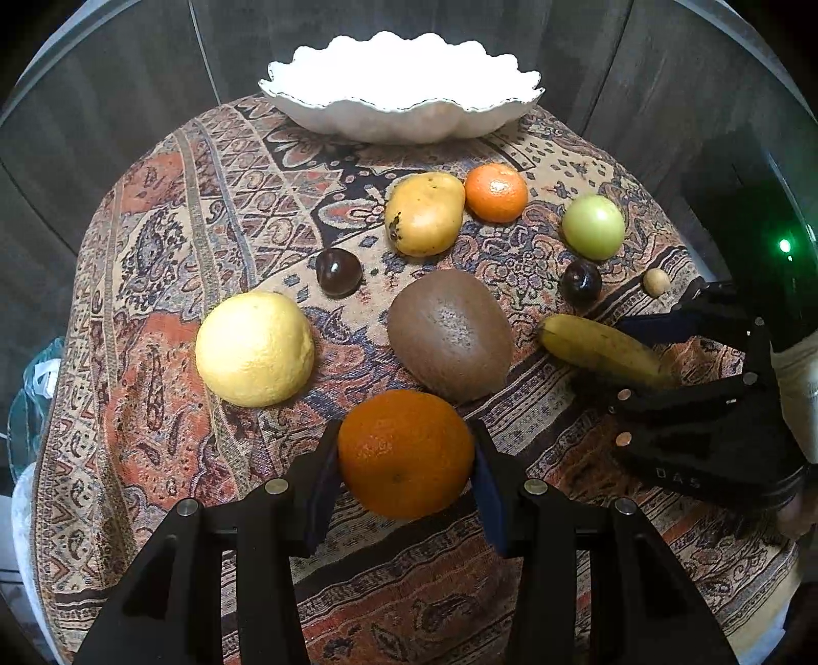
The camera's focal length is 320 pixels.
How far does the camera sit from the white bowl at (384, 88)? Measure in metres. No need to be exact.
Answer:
Somewhere near 0.28 metres.
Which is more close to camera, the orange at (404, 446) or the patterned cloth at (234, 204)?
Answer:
The orange, it seems.
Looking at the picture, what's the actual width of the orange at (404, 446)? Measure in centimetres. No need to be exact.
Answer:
Looks like 4 centimetres.
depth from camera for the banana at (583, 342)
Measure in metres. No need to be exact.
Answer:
Estimated at 0.14 metres.
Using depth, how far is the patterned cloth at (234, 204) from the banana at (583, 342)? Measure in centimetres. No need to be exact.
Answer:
roughly 27 centimetres
